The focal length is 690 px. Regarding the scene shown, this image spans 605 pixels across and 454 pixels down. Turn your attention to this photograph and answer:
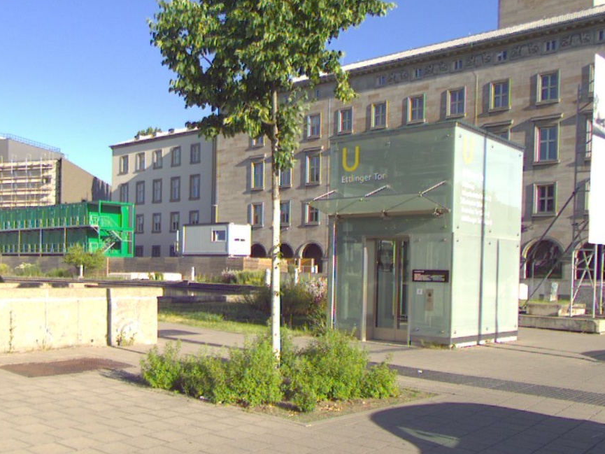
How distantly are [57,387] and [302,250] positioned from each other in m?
64.6

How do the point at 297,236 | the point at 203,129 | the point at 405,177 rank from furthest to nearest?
the point at 297,236
the point at 405,177
the point at 203,129

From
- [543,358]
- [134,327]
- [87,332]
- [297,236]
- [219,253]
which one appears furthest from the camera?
[297,236]

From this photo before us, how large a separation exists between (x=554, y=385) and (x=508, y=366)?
1.45 meters

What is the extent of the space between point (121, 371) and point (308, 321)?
32.3ft

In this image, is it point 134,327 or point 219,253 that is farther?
point 219,253

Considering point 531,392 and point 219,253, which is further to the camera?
point 219,253

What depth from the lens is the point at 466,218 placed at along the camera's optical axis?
1441cm

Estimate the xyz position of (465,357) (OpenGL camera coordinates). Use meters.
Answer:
(2.60, -2.08, -12.10)

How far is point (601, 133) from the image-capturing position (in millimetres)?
19875

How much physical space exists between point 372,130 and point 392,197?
5.99ft

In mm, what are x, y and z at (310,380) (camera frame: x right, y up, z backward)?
(82, -1597, -7638)

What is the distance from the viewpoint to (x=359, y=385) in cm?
792

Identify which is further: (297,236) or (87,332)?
(297,236)

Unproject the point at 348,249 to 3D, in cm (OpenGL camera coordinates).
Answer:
(94, -48, -1557)

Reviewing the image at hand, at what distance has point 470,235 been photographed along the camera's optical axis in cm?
1468

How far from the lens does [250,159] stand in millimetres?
76328

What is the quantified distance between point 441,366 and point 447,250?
12.4 ft

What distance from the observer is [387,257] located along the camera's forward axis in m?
15.9

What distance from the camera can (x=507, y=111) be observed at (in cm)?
6081

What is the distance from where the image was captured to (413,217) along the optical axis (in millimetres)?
14775

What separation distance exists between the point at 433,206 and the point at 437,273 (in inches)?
49.8

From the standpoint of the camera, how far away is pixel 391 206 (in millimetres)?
14908
